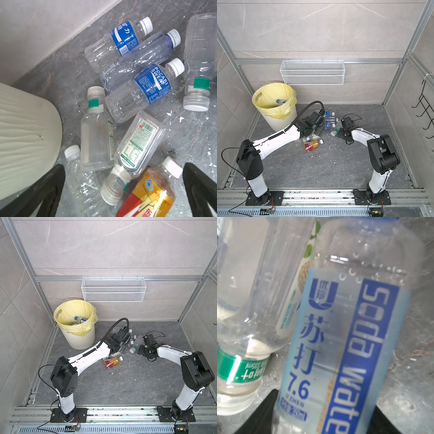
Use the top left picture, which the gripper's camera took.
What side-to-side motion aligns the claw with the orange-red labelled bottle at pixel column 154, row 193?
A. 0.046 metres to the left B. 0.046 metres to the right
B
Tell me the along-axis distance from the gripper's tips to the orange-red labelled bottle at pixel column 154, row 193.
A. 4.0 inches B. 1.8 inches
B
